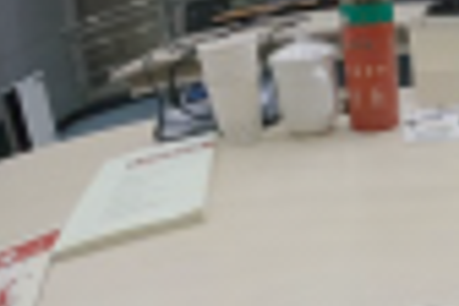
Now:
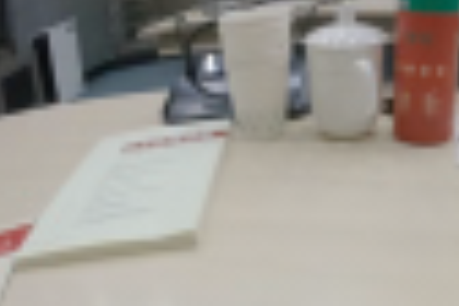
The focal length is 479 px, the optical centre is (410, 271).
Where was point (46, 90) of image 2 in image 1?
[20, 141]
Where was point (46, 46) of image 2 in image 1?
[16, 100]
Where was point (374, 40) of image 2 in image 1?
[326, 52]
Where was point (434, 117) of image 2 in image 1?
[381, 108]
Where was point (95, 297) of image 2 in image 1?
[128, 267]
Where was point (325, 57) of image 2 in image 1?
[288, 70]
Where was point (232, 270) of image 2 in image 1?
[235, 232]
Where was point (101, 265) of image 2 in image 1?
[128, 246]
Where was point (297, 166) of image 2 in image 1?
[276, 160]
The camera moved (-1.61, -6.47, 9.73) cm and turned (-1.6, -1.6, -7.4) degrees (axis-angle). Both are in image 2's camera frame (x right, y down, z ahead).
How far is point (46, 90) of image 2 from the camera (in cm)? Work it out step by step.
Same point in image 1: (20, 141)
Lens distortion: too large to triangulate
Depth by eye ≈ 295.1 cm
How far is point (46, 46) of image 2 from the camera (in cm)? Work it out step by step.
Same point in image 1: (16, 100)
Lens distortion: too large to triangulate
Depth by eye ≈ 272.6 cm
